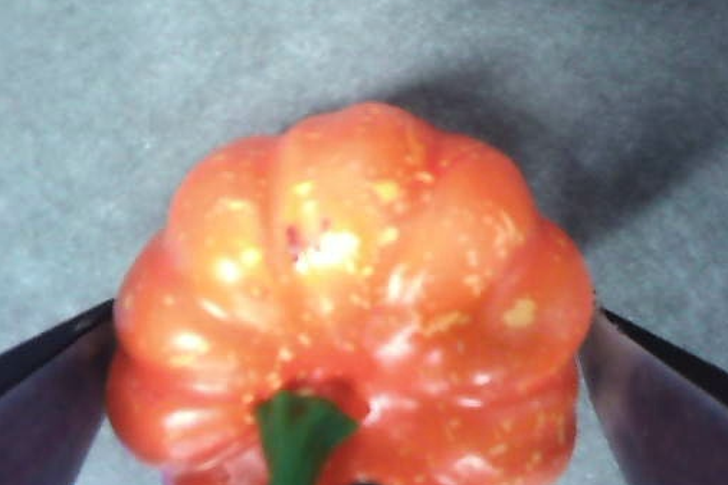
vertical offset of the glossy orange-red ribbed pumpkin at column 348, row 311 from the tool axis in the gripper's own frame?
1) up by 1.0 in 2) down by 1.0 in
1
In this picture, how far from the camera is the glossy orange-red ribbed pumpkin at column 348, row 311?
1) 1.2 in 2) 2.1 in 3) 3.5 in
3
